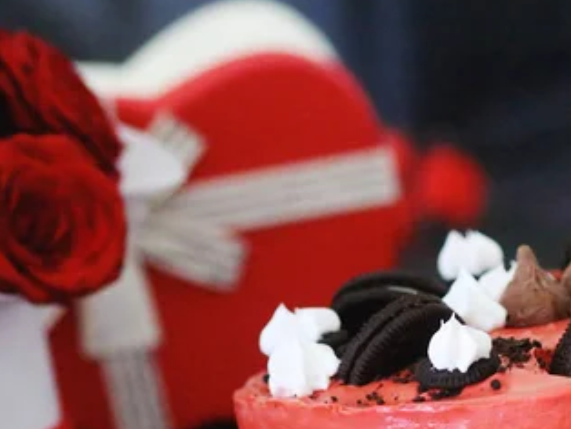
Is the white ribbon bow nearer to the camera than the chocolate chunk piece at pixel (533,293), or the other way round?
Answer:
chocolate chunk piece
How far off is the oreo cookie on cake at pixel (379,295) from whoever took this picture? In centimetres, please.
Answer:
69.2
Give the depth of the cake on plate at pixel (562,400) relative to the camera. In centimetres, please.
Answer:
61.9
